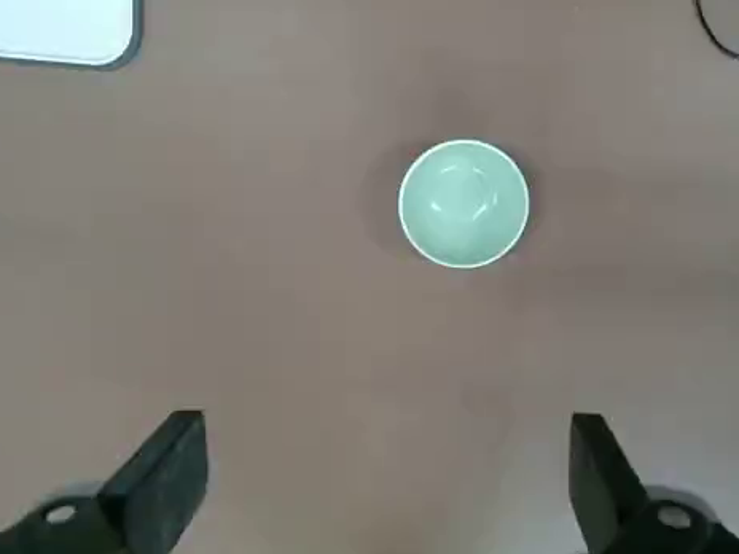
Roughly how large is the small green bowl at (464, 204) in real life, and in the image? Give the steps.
Actual span ≈ 12.3 cm
Edges: (398, 203), (529, 203)
Span in pixels = 529 - 398 = 131 px
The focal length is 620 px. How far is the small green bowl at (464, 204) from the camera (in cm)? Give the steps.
Depth = focal length · actual span / span in pixels = 620 · 12.3 / 131 = 58.2 cm
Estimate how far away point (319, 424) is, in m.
0.671
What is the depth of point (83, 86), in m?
0.604
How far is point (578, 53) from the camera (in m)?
0.599
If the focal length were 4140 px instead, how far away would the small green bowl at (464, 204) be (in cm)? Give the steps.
Depth = focal length · actual span / span in pixels = 4140 · 12.3 / 131 = 388.7 cm
